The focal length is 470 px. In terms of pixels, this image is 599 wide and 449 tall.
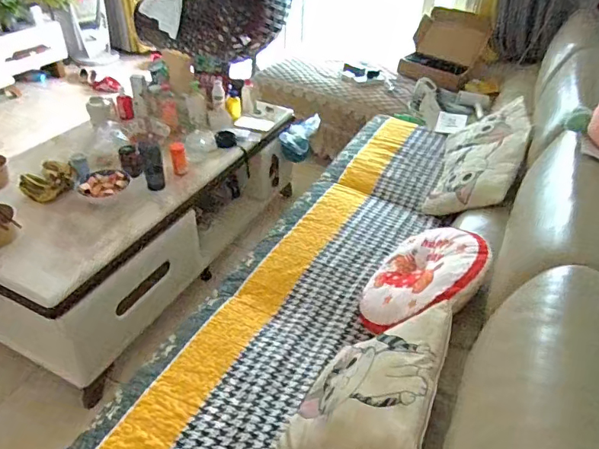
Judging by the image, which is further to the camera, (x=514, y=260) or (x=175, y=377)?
(x=175, y=377)

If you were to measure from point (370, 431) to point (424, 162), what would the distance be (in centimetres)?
114.3

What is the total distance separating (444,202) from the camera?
59.10 inches

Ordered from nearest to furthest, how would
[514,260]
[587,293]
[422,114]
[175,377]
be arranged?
1. [587,293]
2. [514,260]
3. [175,377]
4. [422,114]

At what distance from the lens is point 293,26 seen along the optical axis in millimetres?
2711

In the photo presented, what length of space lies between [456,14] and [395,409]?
1889mm

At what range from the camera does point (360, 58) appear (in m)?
2.580

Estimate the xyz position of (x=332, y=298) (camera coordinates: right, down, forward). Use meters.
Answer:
(0.091, 0.205, 1.291)

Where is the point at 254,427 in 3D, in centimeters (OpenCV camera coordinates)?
(-9.5, 43.4, 100.1)

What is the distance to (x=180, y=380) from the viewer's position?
1.089m

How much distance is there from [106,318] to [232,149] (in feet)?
2.366

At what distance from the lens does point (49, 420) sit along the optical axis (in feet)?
4.797

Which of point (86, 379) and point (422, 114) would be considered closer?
point (86, 379)

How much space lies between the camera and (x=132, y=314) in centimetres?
142.6

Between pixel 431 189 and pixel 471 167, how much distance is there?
198mm

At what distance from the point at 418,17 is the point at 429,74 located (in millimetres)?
426

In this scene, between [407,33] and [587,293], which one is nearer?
[587,293]

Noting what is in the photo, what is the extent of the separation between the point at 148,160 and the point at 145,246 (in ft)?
1.054

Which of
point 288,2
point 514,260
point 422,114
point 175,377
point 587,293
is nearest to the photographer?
point 587,293

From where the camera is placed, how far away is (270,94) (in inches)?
84.64

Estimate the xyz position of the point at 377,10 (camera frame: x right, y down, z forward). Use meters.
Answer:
(0.406, -1.115, 2.436)

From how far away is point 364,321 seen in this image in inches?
47.75

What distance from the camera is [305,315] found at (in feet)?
4.125
